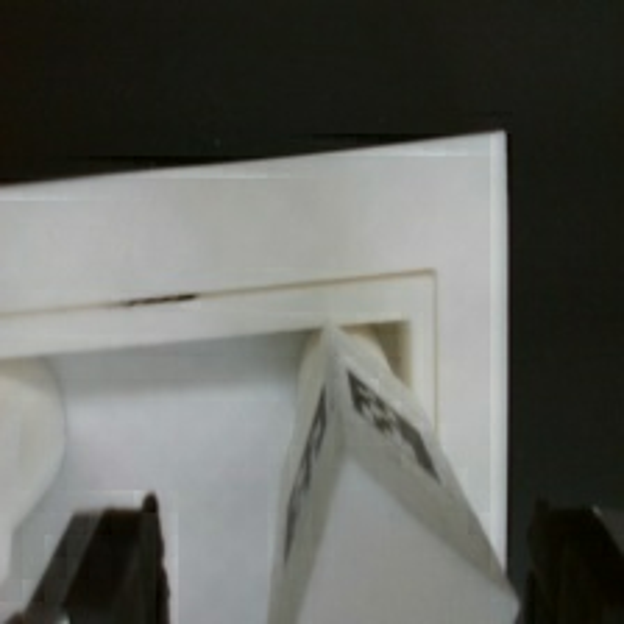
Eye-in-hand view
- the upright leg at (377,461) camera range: 2.9 in
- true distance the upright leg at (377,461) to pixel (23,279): 4.3 in
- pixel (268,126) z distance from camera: 5.9 in
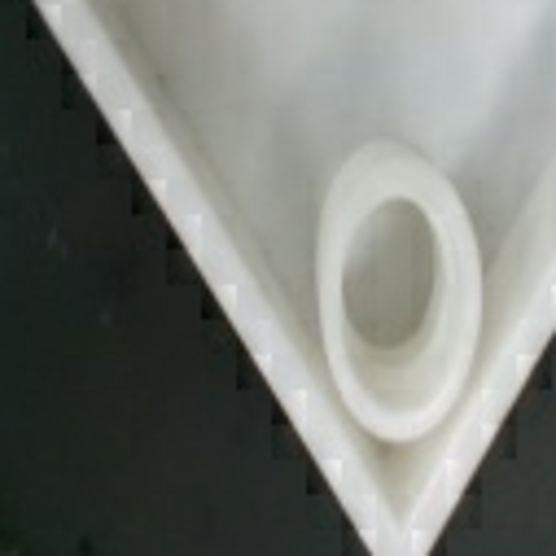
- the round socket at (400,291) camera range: 6.4 in
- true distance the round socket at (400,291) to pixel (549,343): 1.5 in
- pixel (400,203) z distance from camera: 6.4 in
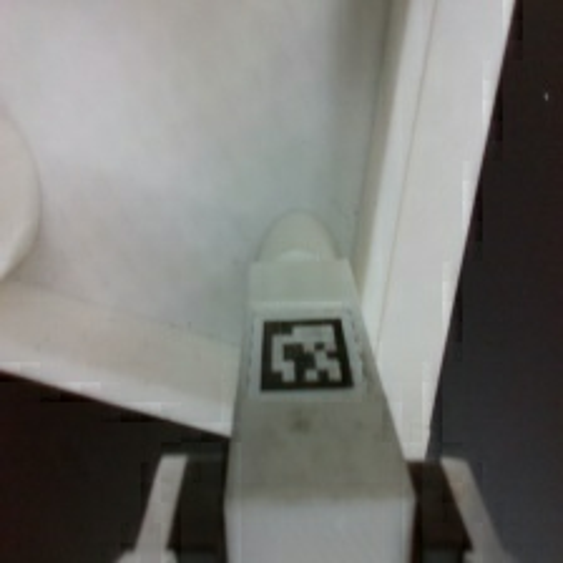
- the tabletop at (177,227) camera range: 5.9 in
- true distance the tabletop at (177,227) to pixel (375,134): 3.0 in
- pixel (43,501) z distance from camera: 7.1 in
